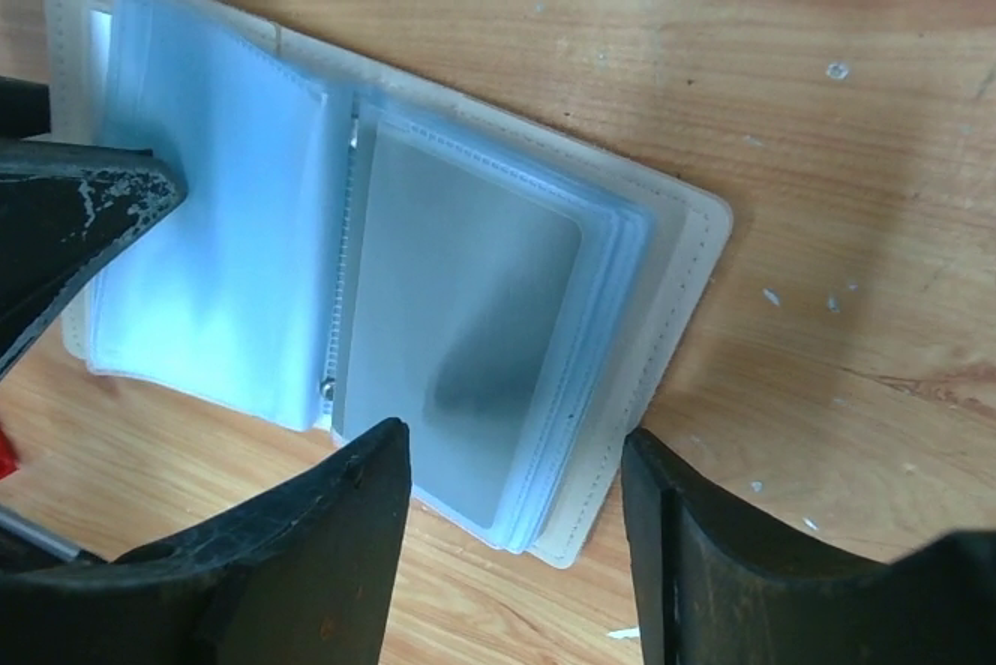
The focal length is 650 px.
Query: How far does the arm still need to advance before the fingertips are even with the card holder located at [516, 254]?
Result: Approximately 0.017 metres.
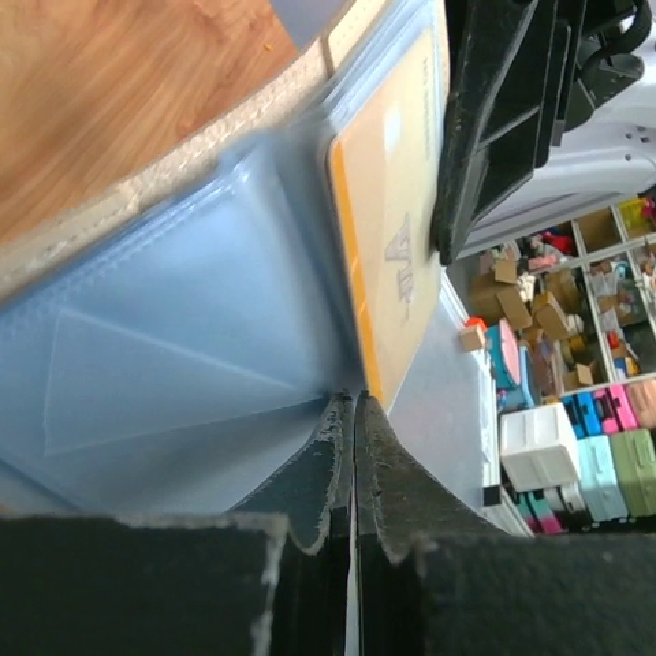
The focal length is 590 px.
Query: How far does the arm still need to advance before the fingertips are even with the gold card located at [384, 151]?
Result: Approximately 0.034 metres.
